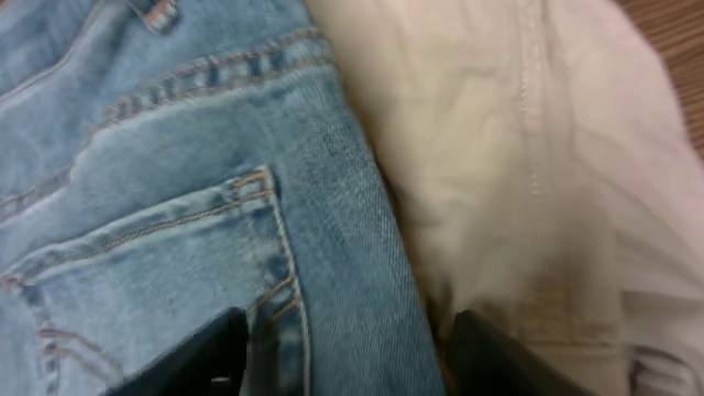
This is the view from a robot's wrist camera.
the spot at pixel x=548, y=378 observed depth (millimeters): 58
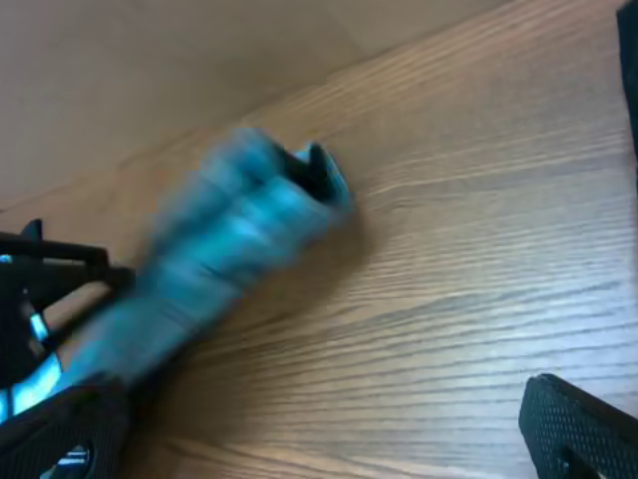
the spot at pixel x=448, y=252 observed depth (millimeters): 345
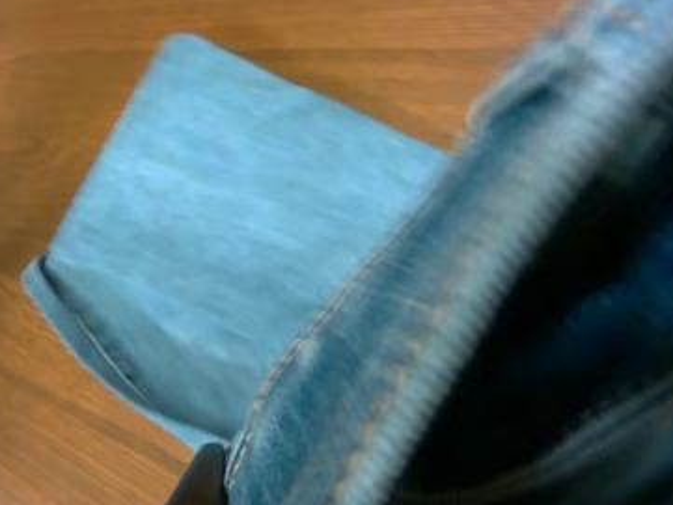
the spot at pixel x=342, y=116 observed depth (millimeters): 384
